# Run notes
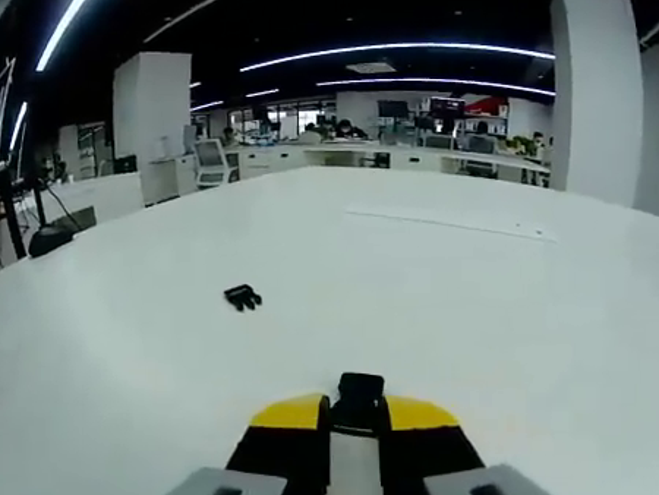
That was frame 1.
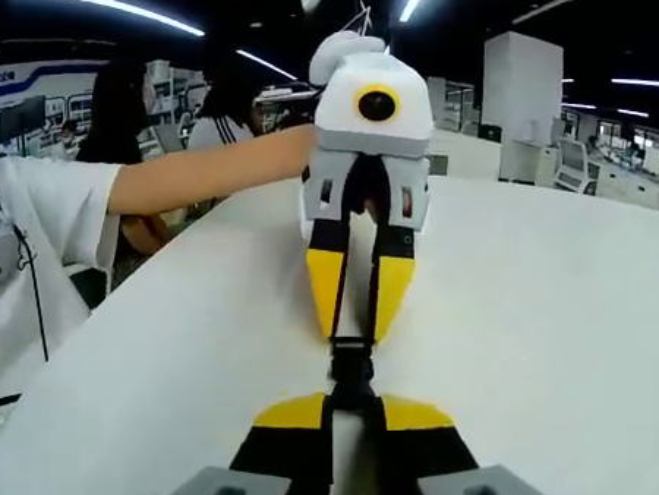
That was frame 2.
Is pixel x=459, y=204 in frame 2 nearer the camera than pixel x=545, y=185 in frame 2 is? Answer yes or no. yes
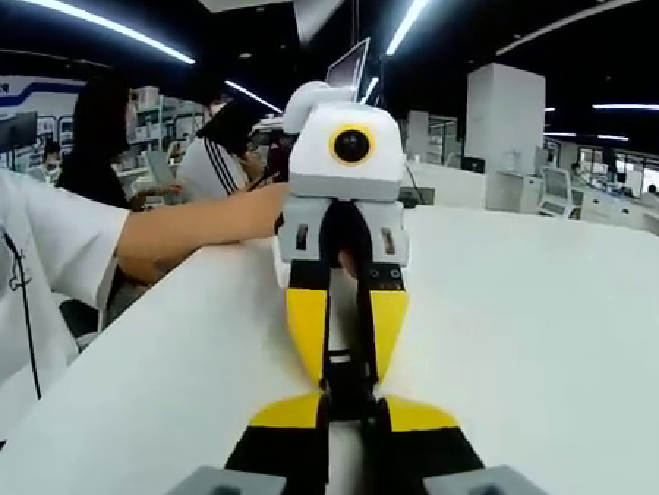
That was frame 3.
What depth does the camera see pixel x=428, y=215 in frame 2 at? 0.389 m
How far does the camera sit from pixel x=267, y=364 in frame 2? 0.160 m
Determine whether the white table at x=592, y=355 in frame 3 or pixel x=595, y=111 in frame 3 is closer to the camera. the white table at x=592, y=355 in frame 3
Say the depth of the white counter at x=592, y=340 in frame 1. 0.159 m
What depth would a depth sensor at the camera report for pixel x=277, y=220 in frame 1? 0.442 m
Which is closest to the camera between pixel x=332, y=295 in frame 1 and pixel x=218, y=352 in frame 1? pixel x=218, y=352 in frame 1
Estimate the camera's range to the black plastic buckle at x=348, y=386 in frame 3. 0.140 m
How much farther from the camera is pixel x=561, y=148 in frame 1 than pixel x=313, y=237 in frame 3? 1.740 m
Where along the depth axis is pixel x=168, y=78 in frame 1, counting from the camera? 3.803 m
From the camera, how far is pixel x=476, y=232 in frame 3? 0.455 m
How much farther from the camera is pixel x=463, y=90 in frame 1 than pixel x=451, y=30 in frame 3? 1.387 m
